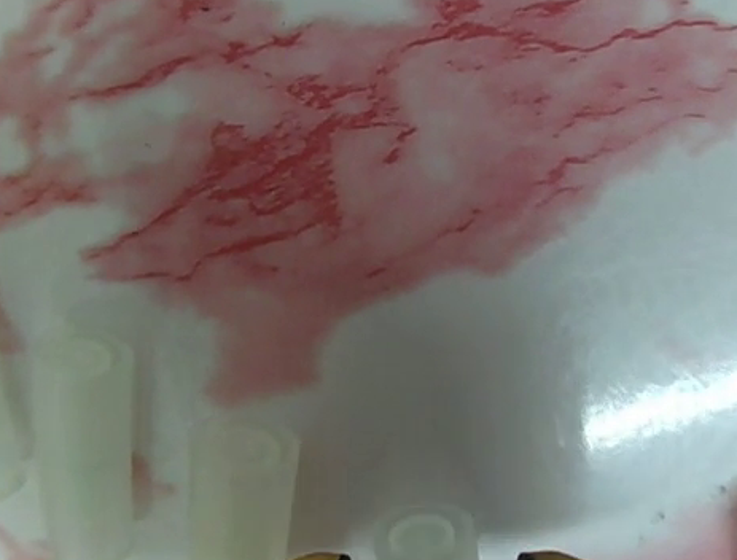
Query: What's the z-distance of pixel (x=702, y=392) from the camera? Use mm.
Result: Around 94 mm
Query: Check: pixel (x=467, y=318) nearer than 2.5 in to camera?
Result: No
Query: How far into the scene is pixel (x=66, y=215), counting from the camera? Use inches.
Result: Around 3.4 in
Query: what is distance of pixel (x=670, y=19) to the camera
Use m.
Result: Around 0.078 m
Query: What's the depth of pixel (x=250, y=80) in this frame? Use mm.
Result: Around 82 mm
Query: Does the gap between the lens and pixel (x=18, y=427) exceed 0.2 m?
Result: No
